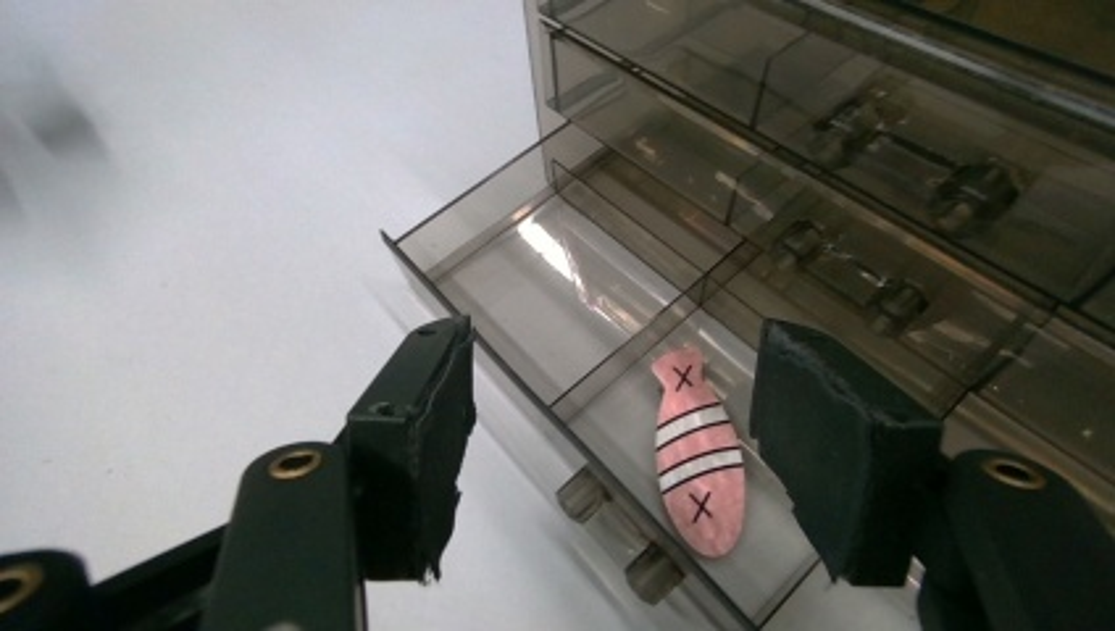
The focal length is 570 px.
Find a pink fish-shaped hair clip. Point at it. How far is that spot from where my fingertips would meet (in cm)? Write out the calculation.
Where the fingertips would meet: pixel (601, 348), depth: about 11.2 cm
Pink fish-shaped hair clip: pixel (703, 479), depth: about 15.3 cm
Forward = object depth - fingertip depth = 15.3 - 11.2 = 4.1 cm
Right of the fingertips: about 3.1 cm
Down from the fingertips: about 3.8 cm
Distance = sqrt(forward^2 + right^2 + down^2) = sqrt(4.1^2 + 3.1^2 + 3.8^2) = 6.4 cm
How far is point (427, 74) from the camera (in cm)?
27.5
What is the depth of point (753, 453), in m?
0.162
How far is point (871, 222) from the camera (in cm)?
12.2
